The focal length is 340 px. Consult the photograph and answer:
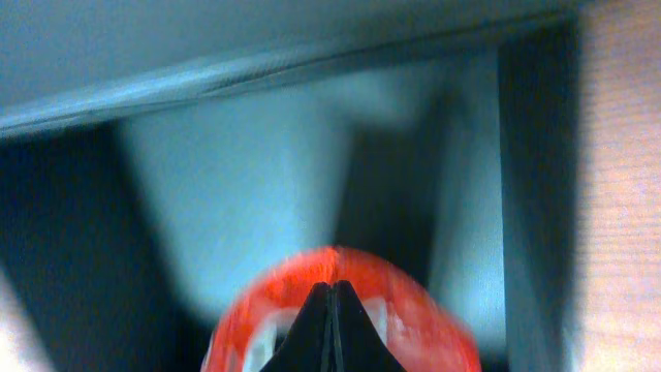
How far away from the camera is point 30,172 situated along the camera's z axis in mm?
143

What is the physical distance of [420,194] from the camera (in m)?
0.147

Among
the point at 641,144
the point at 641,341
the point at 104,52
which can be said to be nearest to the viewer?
the point at 641,144

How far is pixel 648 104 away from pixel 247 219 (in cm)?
17.1

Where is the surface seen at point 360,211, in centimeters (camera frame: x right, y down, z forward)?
(1.6, 1.2, 15.7)

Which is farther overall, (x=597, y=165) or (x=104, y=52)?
(x=104, y=52)

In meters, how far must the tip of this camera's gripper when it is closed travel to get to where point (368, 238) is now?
0.069

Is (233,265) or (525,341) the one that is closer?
(525,341)

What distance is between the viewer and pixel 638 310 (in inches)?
5.43

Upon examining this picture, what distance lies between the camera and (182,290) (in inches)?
7.93

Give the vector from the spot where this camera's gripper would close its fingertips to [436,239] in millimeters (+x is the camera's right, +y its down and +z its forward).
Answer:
(49, -10, 56)

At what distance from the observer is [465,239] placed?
0.147 meters

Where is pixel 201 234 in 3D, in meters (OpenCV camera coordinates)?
(-0.069, 0.027, 0.185)

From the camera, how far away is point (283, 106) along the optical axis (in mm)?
151

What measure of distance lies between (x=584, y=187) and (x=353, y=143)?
92 mm

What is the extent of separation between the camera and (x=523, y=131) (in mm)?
128

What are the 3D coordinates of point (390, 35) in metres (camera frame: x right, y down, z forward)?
(0.025, -0.058, 0.129)

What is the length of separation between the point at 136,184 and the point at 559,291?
0.215 metres

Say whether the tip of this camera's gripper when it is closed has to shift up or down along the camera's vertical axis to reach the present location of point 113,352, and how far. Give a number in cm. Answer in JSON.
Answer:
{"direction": "down", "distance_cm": 5.2}

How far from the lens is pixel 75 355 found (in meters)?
0.156

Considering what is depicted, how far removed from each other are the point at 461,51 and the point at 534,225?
0.253 feet

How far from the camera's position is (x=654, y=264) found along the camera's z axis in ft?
0.428

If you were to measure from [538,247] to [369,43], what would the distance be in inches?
4.33

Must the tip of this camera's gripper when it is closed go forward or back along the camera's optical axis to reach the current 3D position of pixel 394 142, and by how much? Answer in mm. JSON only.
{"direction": "forward", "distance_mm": 48}

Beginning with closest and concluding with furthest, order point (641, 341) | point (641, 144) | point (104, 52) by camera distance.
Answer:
point (641, 144), point (641, 341), point (104, 52)

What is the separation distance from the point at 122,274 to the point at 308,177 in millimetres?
114

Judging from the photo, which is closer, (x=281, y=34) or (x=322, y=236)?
(x=281, y=34)
